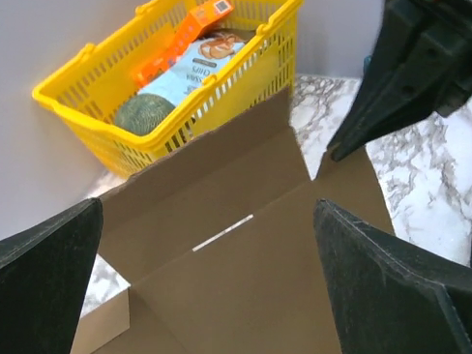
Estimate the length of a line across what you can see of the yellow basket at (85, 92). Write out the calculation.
Real span ≈ 47.1 cm
Edges: (67, 123), (302, 1)
Span in pixels = √((302 − 67)² + (123 − 1)²) = 265 px
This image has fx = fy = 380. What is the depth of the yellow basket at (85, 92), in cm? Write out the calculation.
Depth = focal length × real span ÷ span in pixels = 380 × 47.1 ÷ 265 = 67.5 cm
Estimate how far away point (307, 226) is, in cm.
34.0
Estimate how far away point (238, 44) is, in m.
0.735
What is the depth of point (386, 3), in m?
0.220
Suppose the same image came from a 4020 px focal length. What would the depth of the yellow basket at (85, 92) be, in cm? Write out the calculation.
Depth = focal length × real span ÷ span in pixels = 4020 × 47.1 ÷ 265 = 714.5 cm
